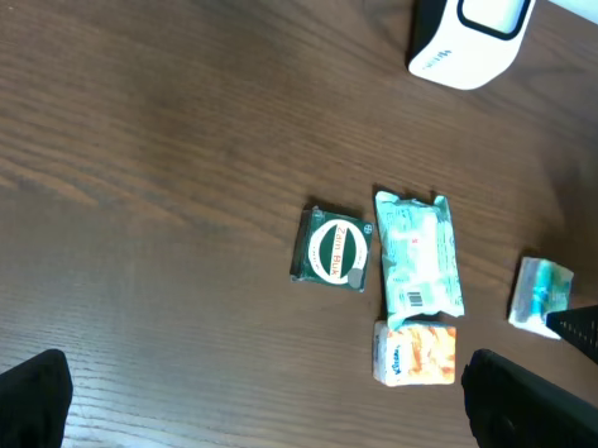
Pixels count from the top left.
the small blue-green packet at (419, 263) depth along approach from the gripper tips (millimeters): 251
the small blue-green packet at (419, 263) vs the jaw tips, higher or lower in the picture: higher
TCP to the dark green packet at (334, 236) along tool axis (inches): 9.8
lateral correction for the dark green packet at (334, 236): right
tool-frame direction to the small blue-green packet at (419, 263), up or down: down
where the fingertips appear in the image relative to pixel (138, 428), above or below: above
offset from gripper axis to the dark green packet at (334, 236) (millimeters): right: 61, down: 91
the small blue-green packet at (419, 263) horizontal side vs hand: right
